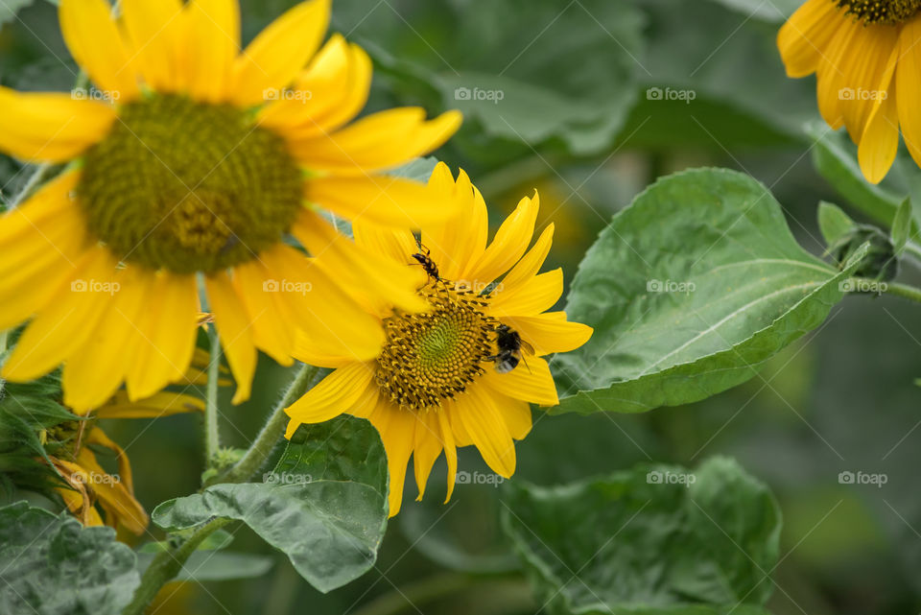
> What distance is there between the yellow petal at (376, 142) and the green stem at (212, 399)? Reply in plain English.
Straight-line distance, the yellow petal at (376, 142) to the green stem at (212, 399): 11 centimeters.
> whether the green leaf at (690, 295) is farther from the viewer than the sunflower center disc at (188, 185)
yes
> camera to the green stem at (212, 399) longer than camera to the yellow petal at (376, 142)?
yes
> Let me know the depth of the surface at (129, 154). Reply in plain English.
The depth at the surface at (129, 154) is 33 centimeters.
> What's the depth to the surface at (146, 221)? Reply in plain English.
In this image, the depth of the surface at (146, 221) is roughly 34 centimeters.
> How far off is the green leaf at (690, 295) from the surface at (249, 333)? Reply in plain English.
A straight line from the surface at (249, 333) to the green leaf at (690, 295) would be 15 centimeters long.
> distance camera the surface at (249, 333)
Reply in plain English.
The distance between the lens and the surface at (249, 333) is 34 centimeters.
